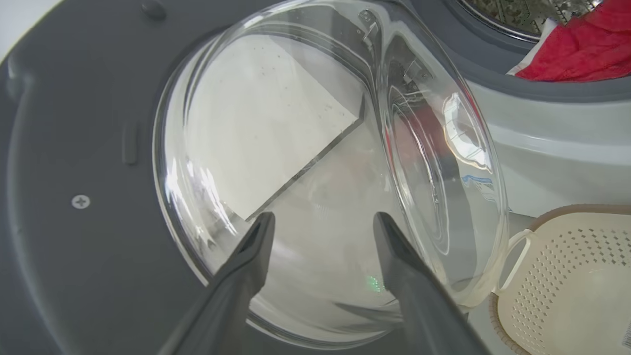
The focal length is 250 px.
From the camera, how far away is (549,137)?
0.31m

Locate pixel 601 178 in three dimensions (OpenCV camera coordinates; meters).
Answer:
(0.346, 0.000, 0.287)

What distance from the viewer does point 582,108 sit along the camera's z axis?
0.26 meters

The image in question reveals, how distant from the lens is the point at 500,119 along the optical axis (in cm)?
34.3

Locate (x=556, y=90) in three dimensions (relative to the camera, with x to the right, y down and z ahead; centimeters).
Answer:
(25.9, -9.4, 26.7)

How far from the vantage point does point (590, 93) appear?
0.24 m

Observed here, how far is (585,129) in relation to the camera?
26.9 cm

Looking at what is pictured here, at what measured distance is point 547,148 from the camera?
31.5 cm

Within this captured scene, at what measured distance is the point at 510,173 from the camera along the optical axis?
396 millimetres

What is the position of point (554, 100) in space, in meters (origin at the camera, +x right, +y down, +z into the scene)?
(0.261, -0.085, 0.271)

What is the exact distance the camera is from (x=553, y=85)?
0.881 ft

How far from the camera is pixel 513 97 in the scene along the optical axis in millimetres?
304
